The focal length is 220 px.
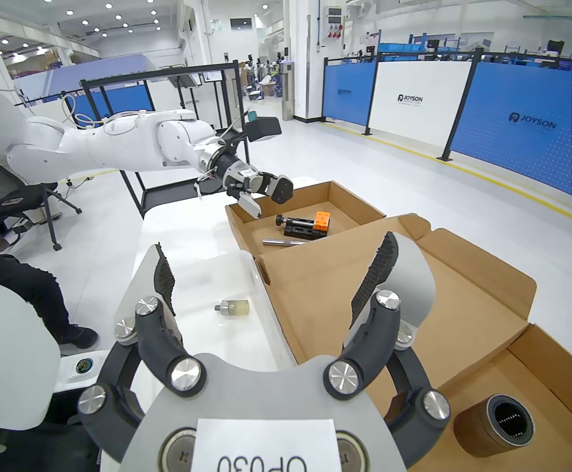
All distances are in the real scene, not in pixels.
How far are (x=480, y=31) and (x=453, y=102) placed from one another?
1832 millimetres

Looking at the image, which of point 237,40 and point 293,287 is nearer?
point 293,287

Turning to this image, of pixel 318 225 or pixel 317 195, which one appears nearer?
pixel 318 225

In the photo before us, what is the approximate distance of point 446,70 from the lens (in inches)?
90.96

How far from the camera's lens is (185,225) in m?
0.619

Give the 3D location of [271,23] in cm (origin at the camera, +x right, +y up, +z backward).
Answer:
(-1.0, 472.3, -464.1)

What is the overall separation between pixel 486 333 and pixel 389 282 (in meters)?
0.316

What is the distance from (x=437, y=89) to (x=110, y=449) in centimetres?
367.4

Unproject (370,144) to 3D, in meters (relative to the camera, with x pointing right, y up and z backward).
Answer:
(1.496, 1.338, -3.236)

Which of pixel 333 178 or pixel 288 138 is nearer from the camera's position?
pixel 333 178

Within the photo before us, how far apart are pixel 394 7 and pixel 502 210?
176.74 inches

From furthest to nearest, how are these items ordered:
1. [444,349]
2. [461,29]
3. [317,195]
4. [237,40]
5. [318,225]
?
[237,40], [461,29], [317,195], [318,225], [444,349]

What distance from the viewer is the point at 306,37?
12.634 ft

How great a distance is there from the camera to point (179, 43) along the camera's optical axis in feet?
15.046

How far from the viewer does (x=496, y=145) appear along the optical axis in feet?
6.896

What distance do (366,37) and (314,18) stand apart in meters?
1.005

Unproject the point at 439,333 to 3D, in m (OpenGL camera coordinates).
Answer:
(0.219, -0.133, -0.270)

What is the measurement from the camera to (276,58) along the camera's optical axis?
485.9 cm

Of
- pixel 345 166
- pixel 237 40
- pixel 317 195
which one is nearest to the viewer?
pixel 317 195

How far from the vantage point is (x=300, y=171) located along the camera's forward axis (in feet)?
8.595

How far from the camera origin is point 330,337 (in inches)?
11.13

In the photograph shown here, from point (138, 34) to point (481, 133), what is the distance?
638.5 cm

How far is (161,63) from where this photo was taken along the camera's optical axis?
15.250 feet
